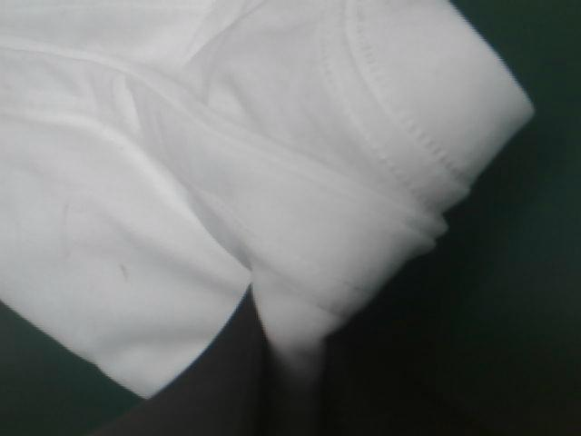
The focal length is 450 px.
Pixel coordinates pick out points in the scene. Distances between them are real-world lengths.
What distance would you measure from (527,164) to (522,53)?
1.03 inches

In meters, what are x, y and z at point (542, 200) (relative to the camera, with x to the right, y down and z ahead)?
(0.055, 0.001, 0.099)

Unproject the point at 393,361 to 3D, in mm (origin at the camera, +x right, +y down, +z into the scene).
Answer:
(19, 30, 82)

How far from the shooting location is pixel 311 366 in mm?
97

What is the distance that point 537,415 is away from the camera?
9.5 cm

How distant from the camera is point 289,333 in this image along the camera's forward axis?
9.6 centimetres

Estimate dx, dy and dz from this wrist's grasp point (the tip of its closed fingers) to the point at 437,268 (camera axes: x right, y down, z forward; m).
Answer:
(0.036, -0.014, -0.010)

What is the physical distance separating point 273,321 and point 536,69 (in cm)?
8.1

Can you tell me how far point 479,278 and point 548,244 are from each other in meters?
0.017

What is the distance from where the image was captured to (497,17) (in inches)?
4.31

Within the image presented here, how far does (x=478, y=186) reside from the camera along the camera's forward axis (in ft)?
0.350

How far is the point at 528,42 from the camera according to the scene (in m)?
0.104

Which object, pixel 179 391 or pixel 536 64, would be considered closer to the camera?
pixel 179 391

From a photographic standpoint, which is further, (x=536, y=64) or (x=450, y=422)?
(x=536, y=64)

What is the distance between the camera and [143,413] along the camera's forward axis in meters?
0.064

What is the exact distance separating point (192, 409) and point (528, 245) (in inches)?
3.06

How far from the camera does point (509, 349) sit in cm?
10.0

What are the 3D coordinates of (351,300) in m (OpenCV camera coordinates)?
(0.014, 0.023, 0.099)

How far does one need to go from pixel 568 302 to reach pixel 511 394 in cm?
2.4

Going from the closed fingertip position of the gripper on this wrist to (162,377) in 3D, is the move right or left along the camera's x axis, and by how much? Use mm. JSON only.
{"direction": "left", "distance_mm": 41}

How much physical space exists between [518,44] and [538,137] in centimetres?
2.3

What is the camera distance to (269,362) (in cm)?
9.6

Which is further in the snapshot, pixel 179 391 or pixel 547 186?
pixel 547 186

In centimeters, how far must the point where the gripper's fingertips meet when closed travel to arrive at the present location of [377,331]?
2.3
